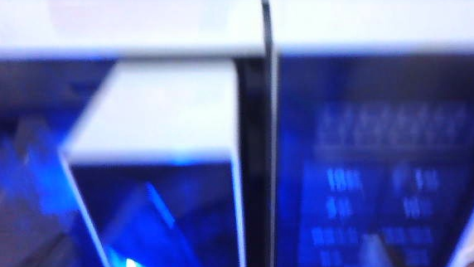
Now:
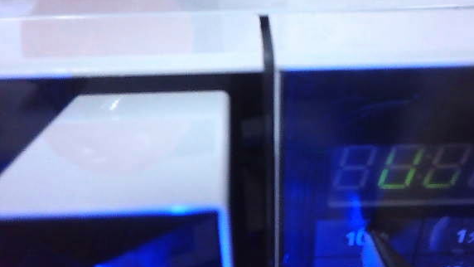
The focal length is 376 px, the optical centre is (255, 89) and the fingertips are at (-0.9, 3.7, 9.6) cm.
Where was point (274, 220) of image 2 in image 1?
[271, 165]
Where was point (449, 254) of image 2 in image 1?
[408, 188]
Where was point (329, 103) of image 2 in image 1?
[315, 76]
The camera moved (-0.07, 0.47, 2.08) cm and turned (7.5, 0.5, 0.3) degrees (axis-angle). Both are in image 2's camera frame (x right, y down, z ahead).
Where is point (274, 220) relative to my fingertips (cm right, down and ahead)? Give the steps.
Same point in image 1: (271, 165)
Lens distortion: small
Corrected for the turn = (271, 165) rotated by (-7.5, -0.5, -0.3) degrees = (269, 218)
Parallax in x = 269 - 274 = -5 px, too small to triangulate
Estimated depth ≈ 9.5 cm
Right of the camera = (x - centre x) * depth / focal length = (274 - 255) * 9.5 / 376 = 0.5 cm
Down from the camera = (y - centre y) * depth / focal length = (220 - 89) * 9.5 / 376 = 3.3 cm
From the fingertips = (right, down, depth) - fingertips = (0.5, 3.3, 9.5) - (-0.9, 3.7, 9.6) = (1.4, -0.4, -0.1) cm
Between the fingers? yes
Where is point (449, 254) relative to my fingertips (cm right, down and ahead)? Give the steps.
Same point in image 1: (408, 188)
Lens distortion: small
Corrected for the turn = (408, 188) rotated by (-7.5, -0.5, -0.3) degrees = (412, 242)
Parallax in x = 412 - 449 = -37 px
Pixels from centre = 412 - 255 = 157 px
Depth = (focal length * move right - pixels from centre * move ahead) / parallax = (376 * (-0.07) - 157 * 2.08) / (-37) = (-26.32 - 326.56) / (-37) = -352.88 / (-37) = 9.5 cm
Right of the camera = (x - centre x) * depth / focal length = (449 - 255) * 9.5 / 376 = 4.9 cm
Down from the camera = (y - centre y) * depth / focal length = (254 - 89) * 9.5 / 376 = 4.2 cm
From the fingertips = (right, down, depth) - fingertips = (4.9, 4.2, 9.5) - (-0.9, 3.7, 9.6) = (5.8, 0.5, -0.1) cm
Between the fingers? no
